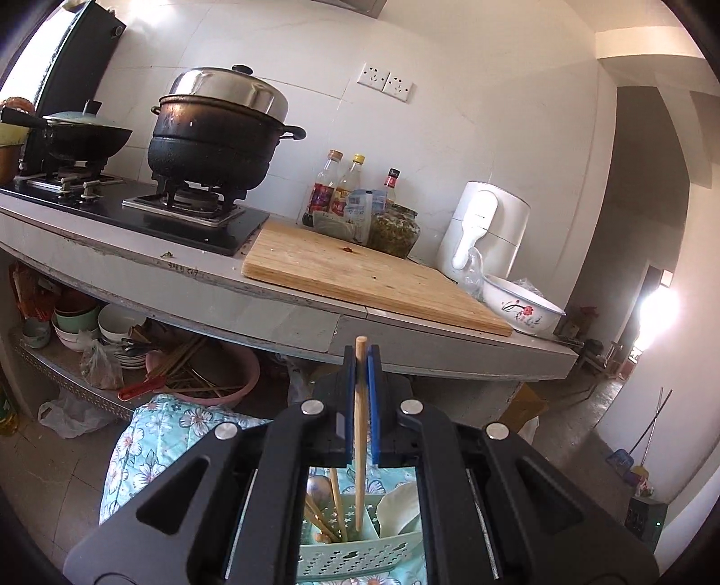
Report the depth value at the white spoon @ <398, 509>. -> 23.1 centimetres.
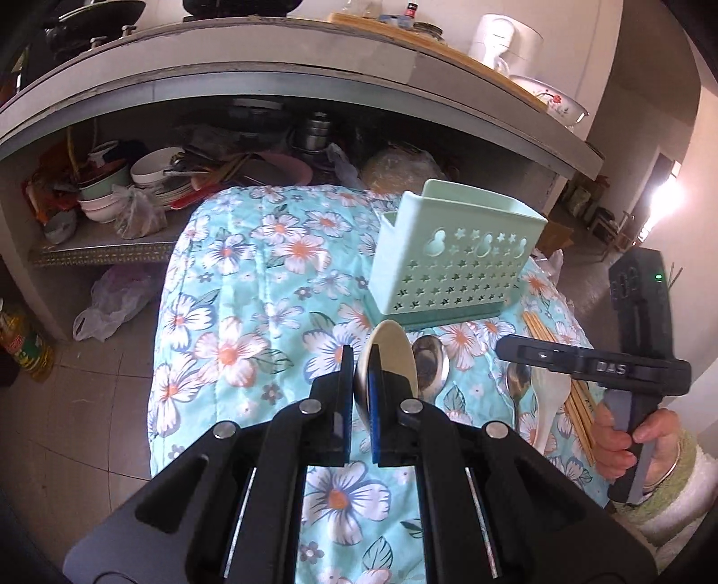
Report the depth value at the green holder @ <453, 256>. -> 24.8 centimetres.
